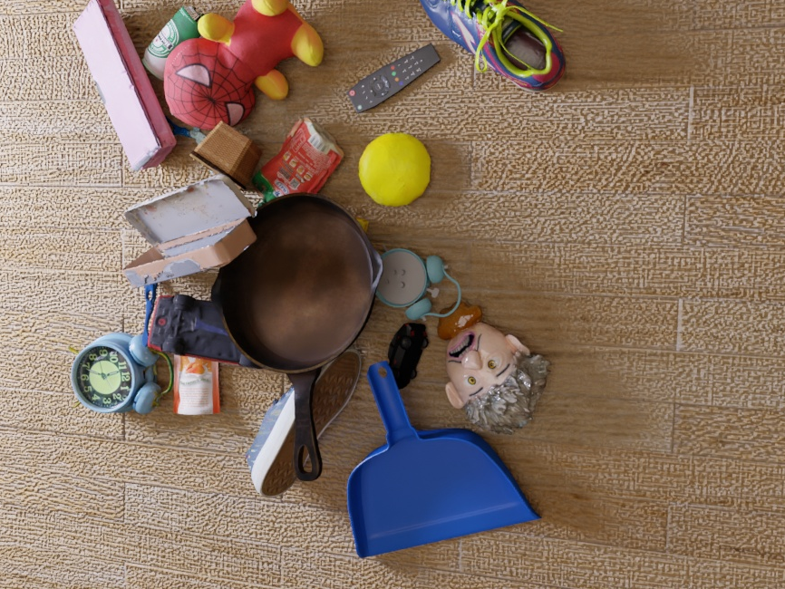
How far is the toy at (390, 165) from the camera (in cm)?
105.7
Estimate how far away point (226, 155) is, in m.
1.058
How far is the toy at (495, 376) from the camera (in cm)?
102.8
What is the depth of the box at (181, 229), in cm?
108.6
